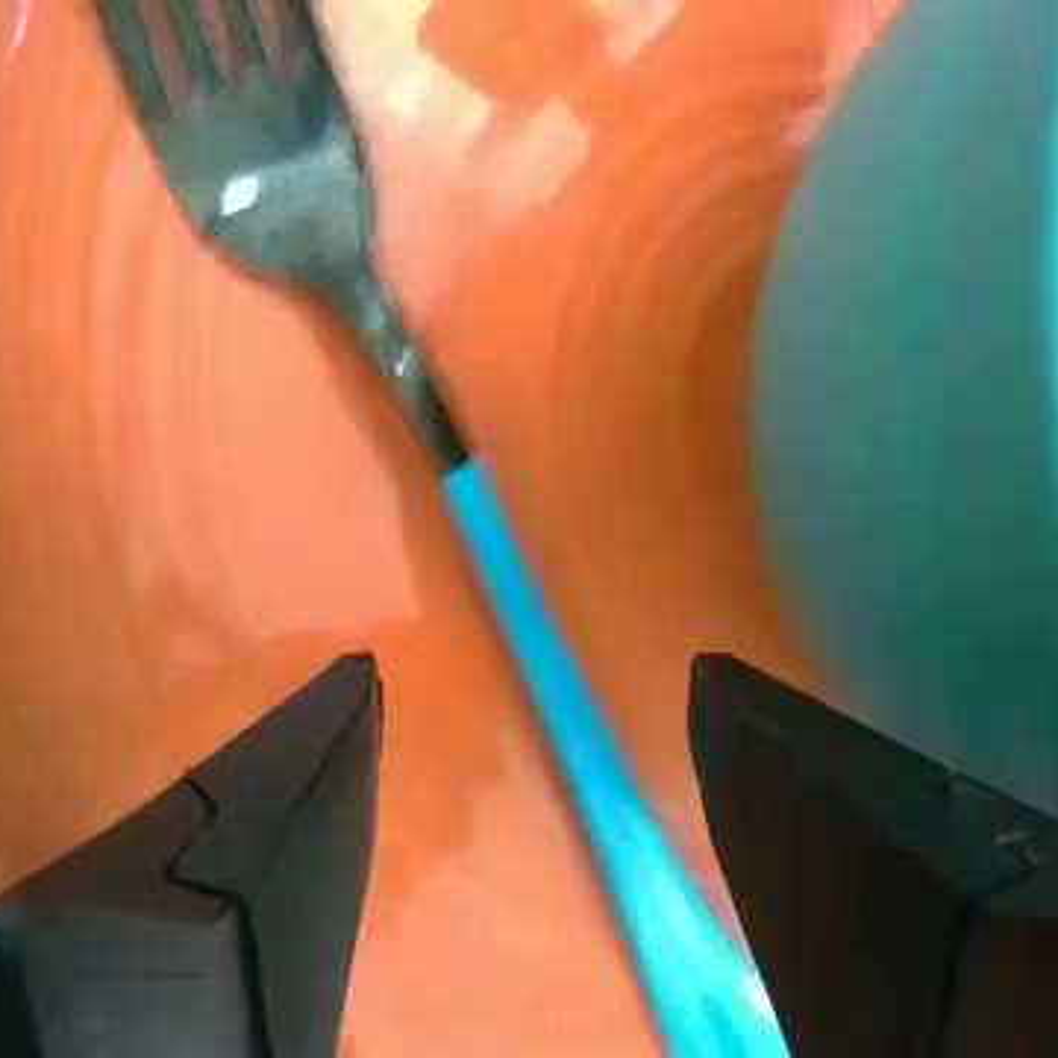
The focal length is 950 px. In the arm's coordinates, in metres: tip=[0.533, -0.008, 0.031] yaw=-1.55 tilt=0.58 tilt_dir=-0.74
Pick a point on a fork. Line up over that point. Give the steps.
Fork: pixel (230, 86)
Spot straight below the gripper: (475, 689)
Gap right in the picture ≈ -0.033 m
Gap up in the picture ≈ 0.075 m
Picture right, in the arm's axes = (cos(yaw), sin(yaw)) = (cos(-1.55), sin(-1.55)) = (0.021, -1.000)
Picture up, in the arm's axes = (-sin(yaw), cos(yaw)) = (1.000, 0.021)
Move = gap right * picture right + gap up * picture up = -0.033 * (0.021, -1.000) + 0.075 * (1.000, 0.021) = (0.074, 0.035) m
New position = tip + move = (0.533, -0.008) + (0.074, 0.035) = (0.607, 0.027) m
Distance to move = sqrt(0.074^2 + 0.035^2) = 0.082 m
Lined up already (within 0.02 m)? 0.082 >= 0.02, so no
